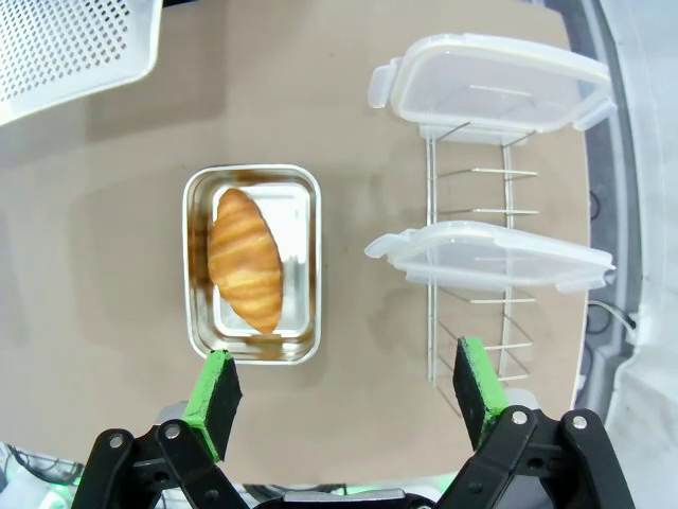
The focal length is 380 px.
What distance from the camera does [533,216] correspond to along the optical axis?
0.401 meters

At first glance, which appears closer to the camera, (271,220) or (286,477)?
(271,220)

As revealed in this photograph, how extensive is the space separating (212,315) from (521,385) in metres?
0.376

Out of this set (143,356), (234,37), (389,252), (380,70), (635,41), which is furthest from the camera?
(635,41)

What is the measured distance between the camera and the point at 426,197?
1.298 feet

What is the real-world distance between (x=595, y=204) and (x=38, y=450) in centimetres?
183.6

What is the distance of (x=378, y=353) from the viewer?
0.416 metres

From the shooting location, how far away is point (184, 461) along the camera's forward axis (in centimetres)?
8.0

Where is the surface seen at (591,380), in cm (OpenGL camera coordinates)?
(110.6, -51.1, -139.0)

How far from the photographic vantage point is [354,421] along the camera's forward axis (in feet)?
1.397

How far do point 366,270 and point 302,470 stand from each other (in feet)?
0.858

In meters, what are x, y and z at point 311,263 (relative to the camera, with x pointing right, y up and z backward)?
(-0.028, 0.000, -0.392)

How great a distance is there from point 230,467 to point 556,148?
21.93 inches

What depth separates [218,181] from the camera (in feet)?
1.215

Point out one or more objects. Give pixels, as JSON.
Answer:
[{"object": "wire rack", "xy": [466, 319]}]

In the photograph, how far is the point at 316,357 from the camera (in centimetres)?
41.4

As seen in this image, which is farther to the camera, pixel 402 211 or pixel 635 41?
pixel 635 41

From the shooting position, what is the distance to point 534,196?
1.307ft
